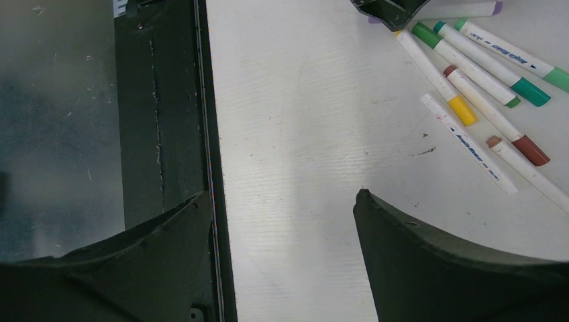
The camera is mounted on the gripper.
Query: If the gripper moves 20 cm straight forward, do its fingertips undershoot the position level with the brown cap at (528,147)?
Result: No
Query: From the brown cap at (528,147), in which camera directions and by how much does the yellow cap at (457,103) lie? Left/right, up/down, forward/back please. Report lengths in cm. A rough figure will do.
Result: left: 5, up: 4 and forward: 2
